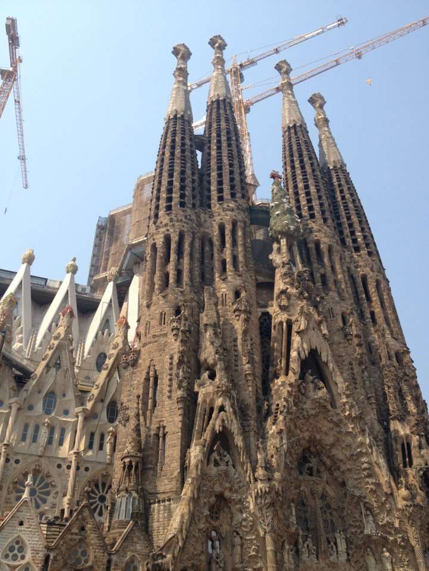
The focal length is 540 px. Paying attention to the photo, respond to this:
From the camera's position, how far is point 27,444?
2523 cm

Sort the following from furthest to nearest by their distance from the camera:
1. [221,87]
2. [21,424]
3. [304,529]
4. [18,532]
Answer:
1. [221,87]
2. [21,424]
3. [304,529]
4. [18,532]

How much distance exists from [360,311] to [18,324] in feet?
70.0

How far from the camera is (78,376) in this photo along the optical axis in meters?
32.9

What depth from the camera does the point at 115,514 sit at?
64.2 ft

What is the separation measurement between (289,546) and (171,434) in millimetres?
6165

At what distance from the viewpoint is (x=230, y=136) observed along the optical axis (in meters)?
35.9

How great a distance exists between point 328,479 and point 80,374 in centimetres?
1662

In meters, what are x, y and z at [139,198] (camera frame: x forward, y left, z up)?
(45.66, 6.38, 7.39)

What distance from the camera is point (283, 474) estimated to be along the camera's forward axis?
21391mm

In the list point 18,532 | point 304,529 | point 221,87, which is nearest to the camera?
point 18,532

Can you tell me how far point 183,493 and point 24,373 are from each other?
563 inches

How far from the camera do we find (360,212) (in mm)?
36156

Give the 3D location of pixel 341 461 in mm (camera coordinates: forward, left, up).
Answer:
(23250, -5460, -7593)

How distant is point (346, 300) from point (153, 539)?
54.6 ft

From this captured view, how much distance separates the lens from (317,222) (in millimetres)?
33781

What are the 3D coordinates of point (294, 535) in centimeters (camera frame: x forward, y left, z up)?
(2106, -311, -979)

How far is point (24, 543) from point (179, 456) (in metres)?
6.19

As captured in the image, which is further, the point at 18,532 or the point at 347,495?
the point at 347,495

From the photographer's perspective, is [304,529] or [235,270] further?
[235,270]

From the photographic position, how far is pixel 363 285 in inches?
1282

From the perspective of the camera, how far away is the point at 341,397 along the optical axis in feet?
79.4
